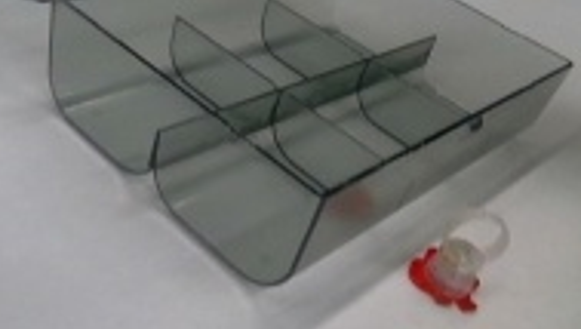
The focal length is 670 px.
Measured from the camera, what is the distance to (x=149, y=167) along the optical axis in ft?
0.725

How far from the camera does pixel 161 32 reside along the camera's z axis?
0.275 m

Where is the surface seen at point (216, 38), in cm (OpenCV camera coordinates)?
(-3.4, -5.7, 30.5)

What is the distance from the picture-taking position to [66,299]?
180mm

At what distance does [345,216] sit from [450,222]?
0.258ft

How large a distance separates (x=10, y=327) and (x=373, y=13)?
0.822 ft

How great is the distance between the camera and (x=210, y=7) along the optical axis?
291mm

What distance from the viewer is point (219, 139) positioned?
0.192 m

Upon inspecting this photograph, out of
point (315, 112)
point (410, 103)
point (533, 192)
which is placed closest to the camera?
point (315, 112)

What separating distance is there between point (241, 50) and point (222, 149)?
0.453 feet

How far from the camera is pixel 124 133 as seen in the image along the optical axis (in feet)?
0.728

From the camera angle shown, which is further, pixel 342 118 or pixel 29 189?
pixel 342 118

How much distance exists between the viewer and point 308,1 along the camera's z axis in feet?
1.136

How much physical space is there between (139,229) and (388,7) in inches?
7.68

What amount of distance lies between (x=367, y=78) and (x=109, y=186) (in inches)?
5.22

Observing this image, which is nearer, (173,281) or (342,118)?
(173,281)

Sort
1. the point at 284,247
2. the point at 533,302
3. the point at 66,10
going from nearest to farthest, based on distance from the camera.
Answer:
1. the point at 284,247
2. the point at 66,10
3. the point at 533,302

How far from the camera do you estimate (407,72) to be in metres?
0.333

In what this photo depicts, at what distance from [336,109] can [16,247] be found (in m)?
0.152

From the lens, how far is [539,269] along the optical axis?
258 mm

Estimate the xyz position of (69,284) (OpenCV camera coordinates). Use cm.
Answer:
(-6.4, 3.4, 18.4)

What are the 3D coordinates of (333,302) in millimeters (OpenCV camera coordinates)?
(13, 44, 212)

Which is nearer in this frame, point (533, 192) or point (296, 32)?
point (533, 192)
